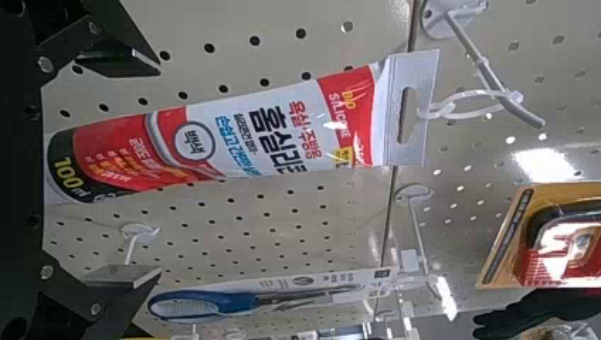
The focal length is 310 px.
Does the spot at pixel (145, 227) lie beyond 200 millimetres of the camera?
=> yes
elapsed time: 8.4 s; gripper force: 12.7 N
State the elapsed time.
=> 8.4 s
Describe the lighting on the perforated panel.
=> The lighting is bright enough to see by, with a few glaring white reflections on the panel at the right.
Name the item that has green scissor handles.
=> None; the scissor handles are blue.
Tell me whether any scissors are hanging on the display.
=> Yes, a pair of scissors is hanging near the bottom of the view.
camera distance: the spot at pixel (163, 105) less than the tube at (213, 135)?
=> no
